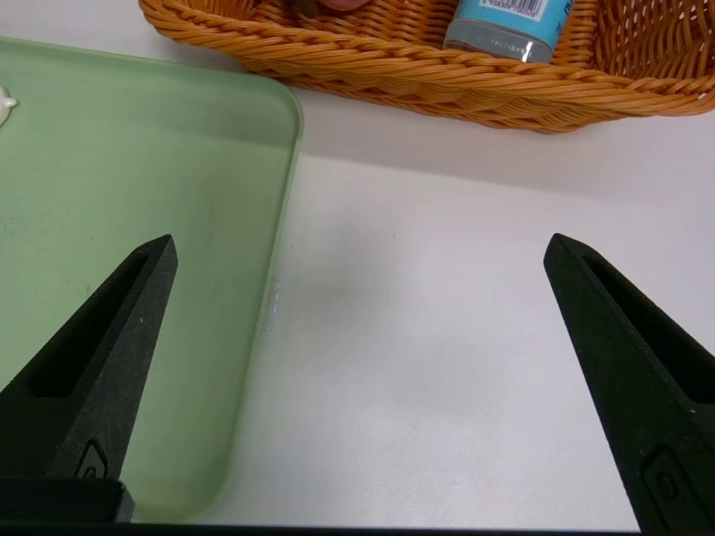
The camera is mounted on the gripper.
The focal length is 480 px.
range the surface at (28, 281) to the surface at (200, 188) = 11.7 centimeters
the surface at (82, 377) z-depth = 7.2 centimeters
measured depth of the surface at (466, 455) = 26.9 centimeters
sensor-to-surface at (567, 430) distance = 27.7 centimeters
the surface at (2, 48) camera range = 30.6 centimeters
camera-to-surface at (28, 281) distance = 27.4 centimeters
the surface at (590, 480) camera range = 27.0 centimeters
